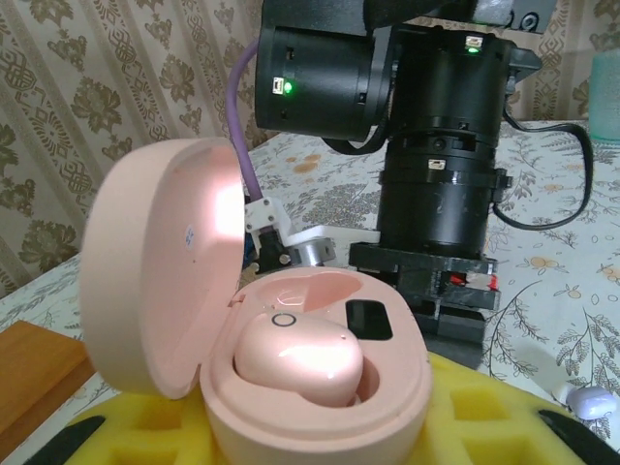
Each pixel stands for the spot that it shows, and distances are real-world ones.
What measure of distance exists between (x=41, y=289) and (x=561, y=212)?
0.568 m

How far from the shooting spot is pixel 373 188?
0.488 m

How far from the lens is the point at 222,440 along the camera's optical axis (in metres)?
0.055

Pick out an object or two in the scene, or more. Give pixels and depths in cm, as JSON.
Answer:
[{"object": "pink charging case", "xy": [291, 418], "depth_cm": 5.0}]

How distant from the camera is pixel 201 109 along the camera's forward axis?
2.120ft

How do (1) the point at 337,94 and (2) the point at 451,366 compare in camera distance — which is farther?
(1) the point at 337,94

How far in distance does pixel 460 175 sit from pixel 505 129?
47.3 cm

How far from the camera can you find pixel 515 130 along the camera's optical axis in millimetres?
559

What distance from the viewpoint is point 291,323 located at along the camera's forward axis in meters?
0.062

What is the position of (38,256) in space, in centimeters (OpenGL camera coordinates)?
(-34.8, -2.9, -47.2)

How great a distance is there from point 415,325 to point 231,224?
5.0 cm

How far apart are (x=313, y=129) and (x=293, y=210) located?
293 mm

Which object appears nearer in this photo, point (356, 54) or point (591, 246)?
point (356, 54)

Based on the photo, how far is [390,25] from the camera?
0.163 m

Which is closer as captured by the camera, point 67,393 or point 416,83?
point 416,83

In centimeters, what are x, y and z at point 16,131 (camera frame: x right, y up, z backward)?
(-34.8, 11.9, -43.8)

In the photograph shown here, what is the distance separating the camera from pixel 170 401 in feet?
0.213

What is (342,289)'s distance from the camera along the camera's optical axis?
92 millimetres
